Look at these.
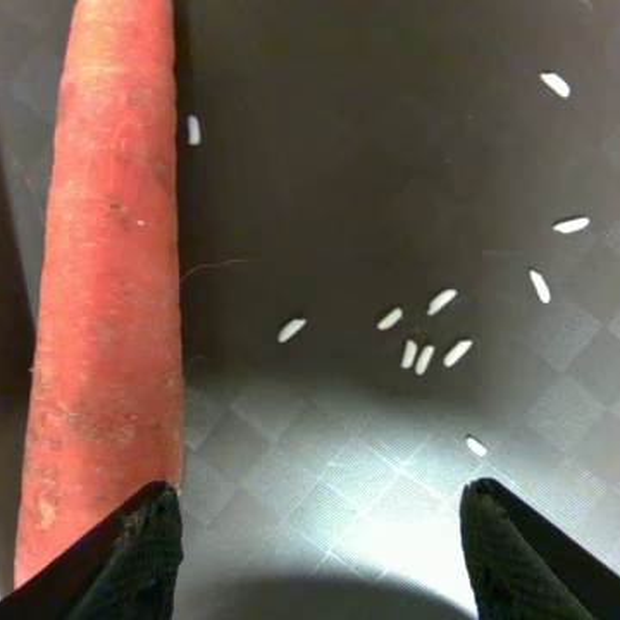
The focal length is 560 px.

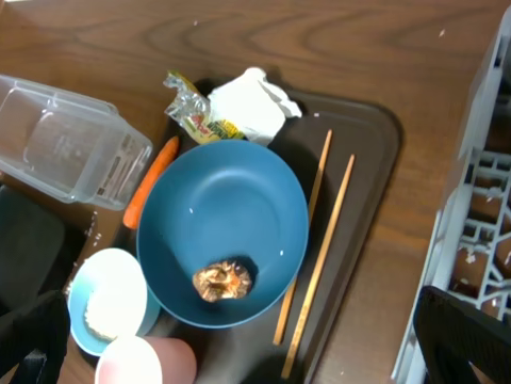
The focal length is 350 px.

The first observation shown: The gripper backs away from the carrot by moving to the right.
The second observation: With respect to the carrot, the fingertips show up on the right side of the frame.
